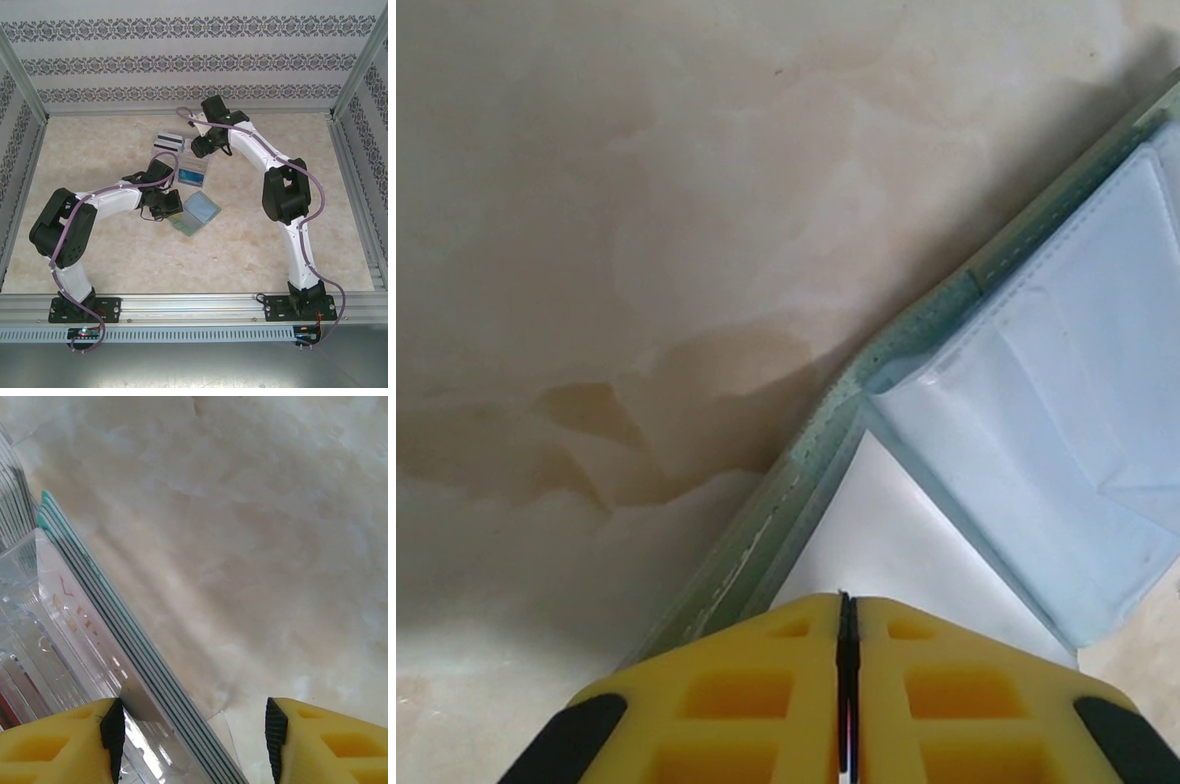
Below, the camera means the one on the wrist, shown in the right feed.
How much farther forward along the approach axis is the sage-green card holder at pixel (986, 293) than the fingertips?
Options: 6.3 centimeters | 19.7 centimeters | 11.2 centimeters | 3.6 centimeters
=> 3.6 centimeters
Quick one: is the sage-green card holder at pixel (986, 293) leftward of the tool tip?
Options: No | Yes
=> No
